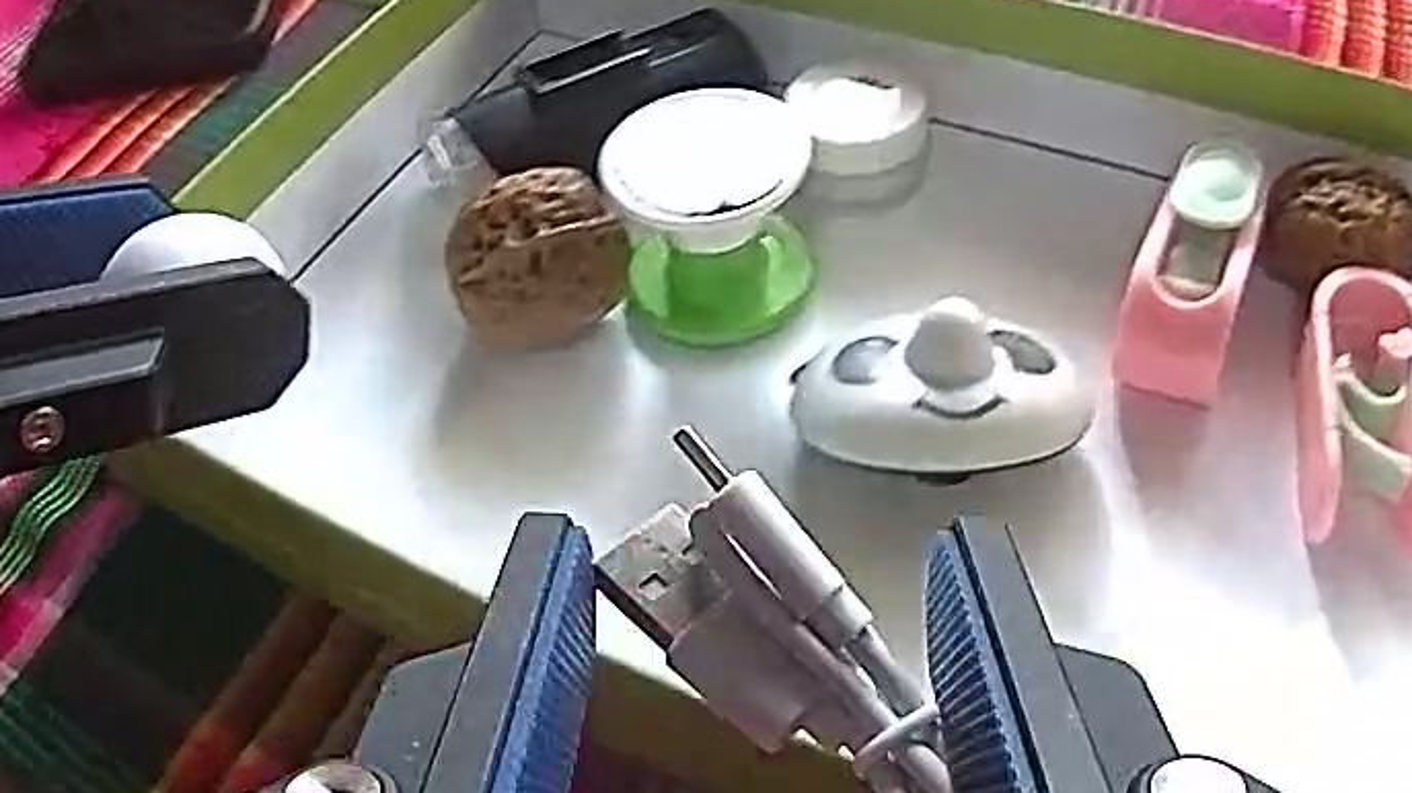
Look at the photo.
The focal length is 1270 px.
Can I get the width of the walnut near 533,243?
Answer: Around 3.1 centimetres across.
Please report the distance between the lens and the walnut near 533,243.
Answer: Roughly 20.6 centimetres from the viewpoint.
